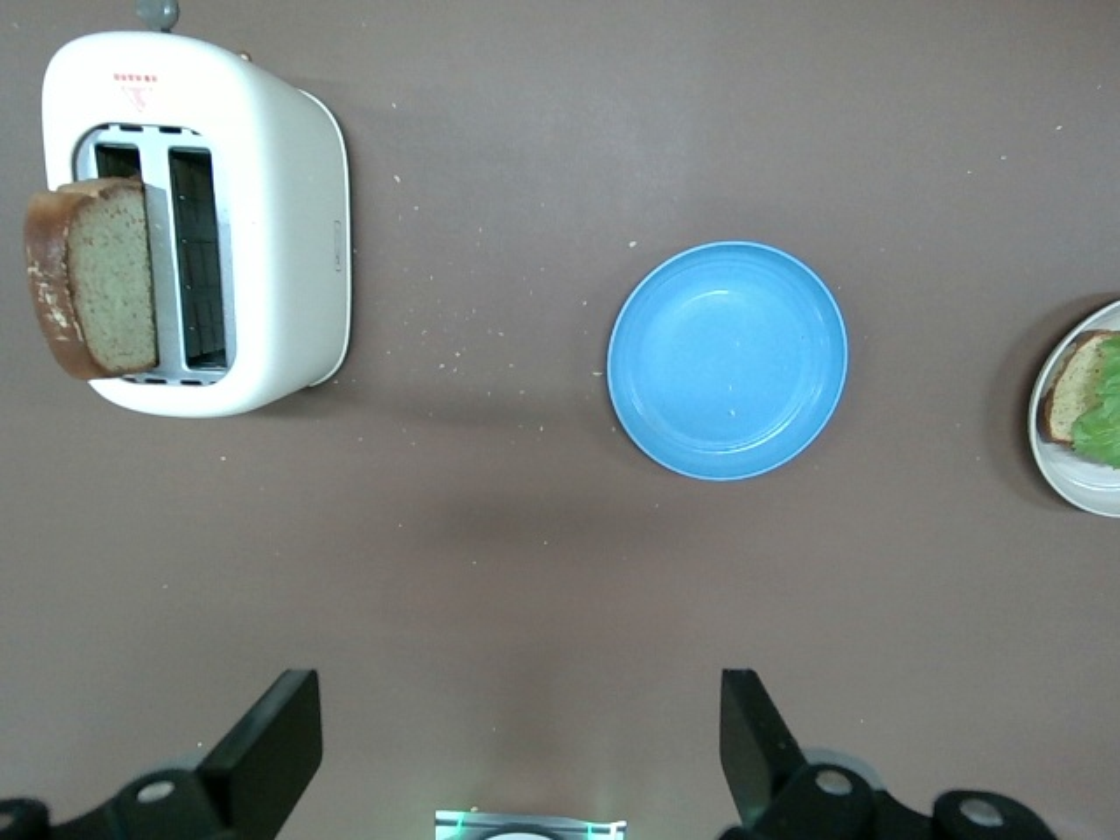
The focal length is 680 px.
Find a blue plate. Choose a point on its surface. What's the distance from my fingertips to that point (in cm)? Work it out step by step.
Where the fingertips would meet: at (523, 684), depth ~ 16.4 cm
Blue plate: at (728, 340), depth ~ 56.8 cm
Forward = object depth - fingertip depth = 56.8 - 16.4 = 40.4 cm
Right of the fingertips ~ 14.6 cm
Down from the fingertips ~ -13.5 cm
Straight-line distance = sqrt(forward**2 + right**2 + down**2) = sqrt(40.4**2 + 14.6**2 + (-13.5)**2) = 45.0 cm
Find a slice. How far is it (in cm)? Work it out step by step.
Location: (88, 228)
Edge pixels: (81, 182), (99, 377)
Size in the image = sqrt((99 - 81)**2 + (377 - 182)**2) = 196 px
Physical size ~ 10.2 cm
Distance from the camera = focal length * physical size / size in the image = 680 * 10.2 / 196 = 35.4 cm
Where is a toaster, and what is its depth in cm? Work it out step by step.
Location: (235, 153)
Edge pixels: (187, 37), (214, 416)
Size in the image = sqrt((214 - 187)**2 + (416 - 37)**2) = 380 px
Physical size ~ 21.7 cm
Distance from the camera = focal length * physical size / size in the image = 680 * 21.7 / 380 = 38.8 cm
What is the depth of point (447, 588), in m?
0.631
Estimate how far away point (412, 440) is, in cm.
59.5
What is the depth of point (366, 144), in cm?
53.5
